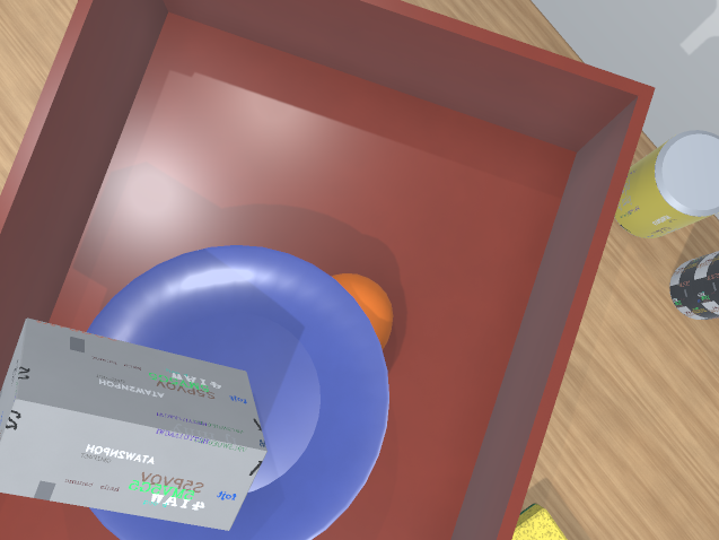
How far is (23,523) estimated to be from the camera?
0.763 meters

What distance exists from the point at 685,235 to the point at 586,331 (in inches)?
4.84

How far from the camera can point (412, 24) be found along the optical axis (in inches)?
25.80

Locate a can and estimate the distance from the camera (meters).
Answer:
(673,185), 0.685 meters

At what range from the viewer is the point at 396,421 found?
2.557 ft

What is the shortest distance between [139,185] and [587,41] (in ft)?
2.743

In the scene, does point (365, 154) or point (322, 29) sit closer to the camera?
point (322, 29)

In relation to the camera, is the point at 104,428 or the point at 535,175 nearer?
the point at 104,428

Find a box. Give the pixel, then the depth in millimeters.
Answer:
[126, 428], 552 millimeters

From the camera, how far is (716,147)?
0.689 metres

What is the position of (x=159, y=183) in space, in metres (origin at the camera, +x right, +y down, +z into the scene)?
(-0.173, -0.075, 0.797)

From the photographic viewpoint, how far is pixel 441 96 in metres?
0.786

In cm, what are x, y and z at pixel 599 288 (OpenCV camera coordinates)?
(20.9, 1.6, 79.9)

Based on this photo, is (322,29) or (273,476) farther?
(322,29)

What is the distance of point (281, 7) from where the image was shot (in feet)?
2.330

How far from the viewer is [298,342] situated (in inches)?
28.08

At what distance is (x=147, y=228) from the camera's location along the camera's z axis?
79.3cm

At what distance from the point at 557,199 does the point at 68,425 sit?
1.504 ft

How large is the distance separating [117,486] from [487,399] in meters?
0.336
